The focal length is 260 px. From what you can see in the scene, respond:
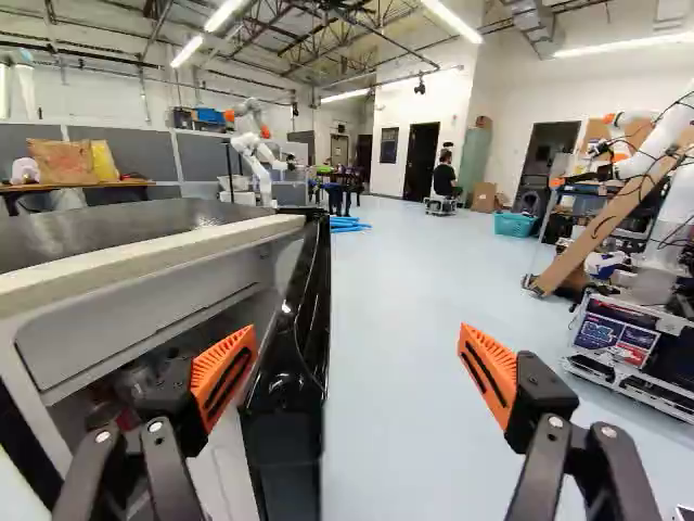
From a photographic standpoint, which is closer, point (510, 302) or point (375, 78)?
point (510, 302)

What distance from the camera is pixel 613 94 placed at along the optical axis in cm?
439.0

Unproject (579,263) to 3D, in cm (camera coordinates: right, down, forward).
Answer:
(166.3, -6.6, 191.7)

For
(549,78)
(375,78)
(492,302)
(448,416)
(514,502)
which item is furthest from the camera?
(375,78)

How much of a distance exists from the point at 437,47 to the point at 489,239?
205.30 inches

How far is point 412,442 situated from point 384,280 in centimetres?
149.5

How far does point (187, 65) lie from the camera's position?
5.397 meters

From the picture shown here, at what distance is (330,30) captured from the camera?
5683mm

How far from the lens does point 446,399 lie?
1.106 m

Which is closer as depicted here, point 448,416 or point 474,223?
point 448,416

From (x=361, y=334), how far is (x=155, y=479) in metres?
1.471

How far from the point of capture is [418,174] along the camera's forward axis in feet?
23.745

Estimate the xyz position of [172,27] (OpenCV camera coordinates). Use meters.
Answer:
(-3.629, -4.790, 4.845)

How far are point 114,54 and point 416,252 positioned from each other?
6560 mm

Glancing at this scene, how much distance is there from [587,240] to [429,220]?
331.8 cm

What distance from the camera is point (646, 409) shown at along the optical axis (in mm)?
1105

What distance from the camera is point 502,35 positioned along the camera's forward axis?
533.4 cm

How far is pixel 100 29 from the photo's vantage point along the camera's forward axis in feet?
13.914

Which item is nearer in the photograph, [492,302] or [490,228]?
[492,302]

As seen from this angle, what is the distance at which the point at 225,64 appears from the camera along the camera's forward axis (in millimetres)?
5904

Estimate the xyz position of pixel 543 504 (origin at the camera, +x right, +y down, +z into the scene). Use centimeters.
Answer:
(5.7, 7.1, 7.7)

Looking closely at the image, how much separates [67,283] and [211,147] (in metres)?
3.277

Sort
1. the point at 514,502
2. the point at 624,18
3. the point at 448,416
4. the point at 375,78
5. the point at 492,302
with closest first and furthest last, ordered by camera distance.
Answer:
1. the point at 514,502
2. the point at 448,416
3. the point at 492,302
4. the point at 624,18
5. the point at 375,78
